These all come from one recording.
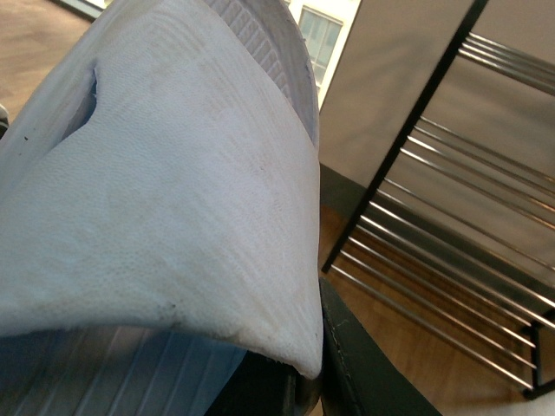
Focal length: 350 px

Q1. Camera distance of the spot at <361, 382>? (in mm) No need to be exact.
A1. ~62 mm

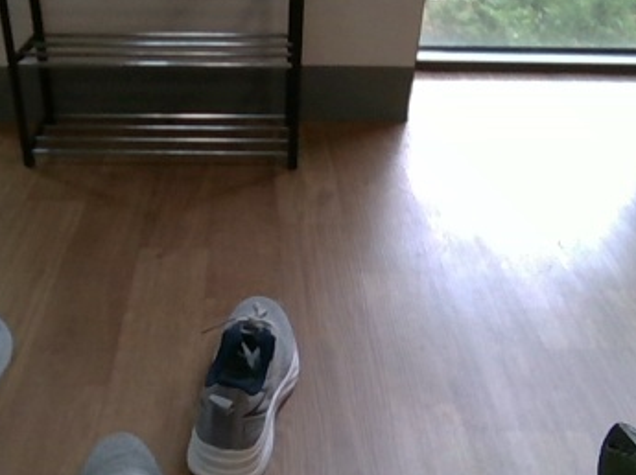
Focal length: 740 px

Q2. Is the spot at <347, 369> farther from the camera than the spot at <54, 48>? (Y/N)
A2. N

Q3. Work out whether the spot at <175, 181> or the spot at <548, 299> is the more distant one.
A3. the spot at <175, 181>

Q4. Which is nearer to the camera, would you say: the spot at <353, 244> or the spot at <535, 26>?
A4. the spot at <353, 244>

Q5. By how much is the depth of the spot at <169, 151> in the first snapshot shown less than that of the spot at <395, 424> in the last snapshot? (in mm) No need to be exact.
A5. 728 mm

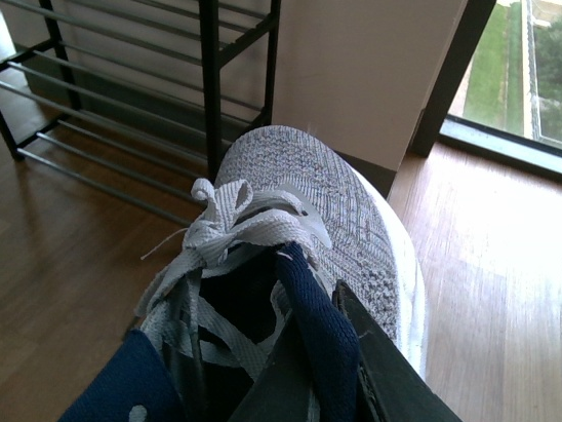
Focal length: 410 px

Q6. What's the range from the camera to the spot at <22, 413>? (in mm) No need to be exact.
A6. ~582 mm

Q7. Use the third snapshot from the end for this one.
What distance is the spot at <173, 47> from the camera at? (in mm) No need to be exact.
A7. ~82 mm

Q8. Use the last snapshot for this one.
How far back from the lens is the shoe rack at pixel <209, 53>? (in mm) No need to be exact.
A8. ~509 mm

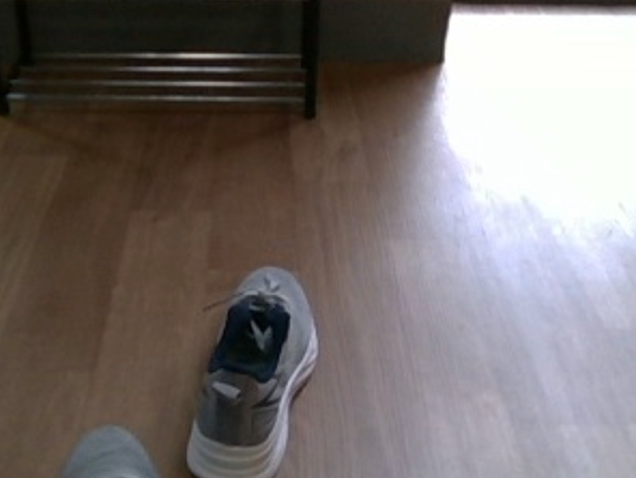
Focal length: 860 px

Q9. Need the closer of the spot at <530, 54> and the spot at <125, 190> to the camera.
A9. the spot at <125, 190>

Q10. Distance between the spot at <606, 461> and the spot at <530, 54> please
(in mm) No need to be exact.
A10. ~967 mm

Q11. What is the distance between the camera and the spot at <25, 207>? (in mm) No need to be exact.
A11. ~1058 mm

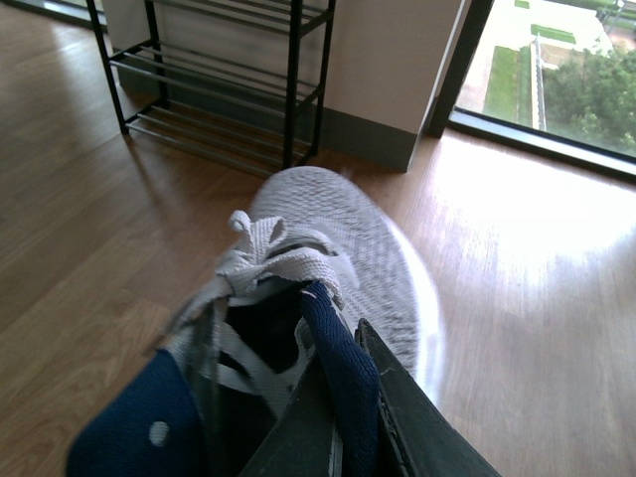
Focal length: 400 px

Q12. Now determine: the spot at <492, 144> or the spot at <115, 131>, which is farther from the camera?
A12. the spot at <492, 144>

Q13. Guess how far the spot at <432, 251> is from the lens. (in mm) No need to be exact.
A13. ~878 mm

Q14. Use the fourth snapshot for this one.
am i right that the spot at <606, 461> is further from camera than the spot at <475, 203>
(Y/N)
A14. N

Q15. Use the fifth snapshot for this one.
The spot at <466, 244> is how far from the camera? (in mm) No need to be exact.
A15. ~908 mm

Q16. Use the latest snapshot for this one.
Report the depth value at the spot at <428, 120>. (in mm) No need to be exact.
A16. ~1214 mm

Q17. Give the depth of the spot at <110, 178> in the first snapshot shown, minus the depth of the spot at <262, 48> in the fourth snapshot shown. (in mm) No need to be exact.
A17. -1395 mm

